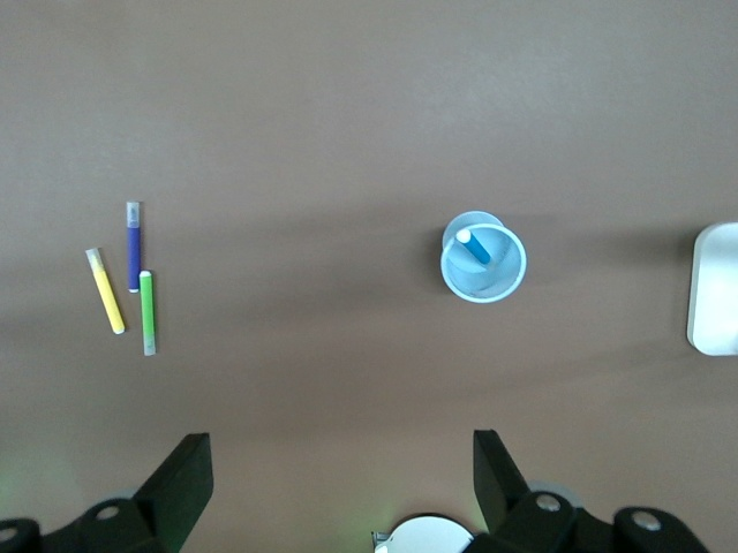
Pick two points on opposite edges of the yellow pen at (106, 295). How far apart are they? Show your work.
Actual size ≈ 12.9 cm
Edges: (91, 249), (120, 333)
Size in the image = √((120 − 91)² + (333 − 249)²) = 89 px
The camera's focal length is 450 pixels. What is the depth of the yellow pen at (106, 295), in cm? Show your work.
Depth = focal length × actual size ÷ size in the image = 450 × 12.9 ÷ 89 = 65.2 cm
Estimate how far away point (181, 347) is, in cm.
67.1
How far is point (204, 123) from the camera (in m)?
0.573
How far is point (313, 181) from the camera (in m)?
0.576
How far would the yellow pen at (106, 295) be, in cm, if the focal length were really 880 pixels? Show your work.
Depth = focal length × actual size ÷ size in the image = 880 × 12.9 ÷ 89 = 127.6 cm
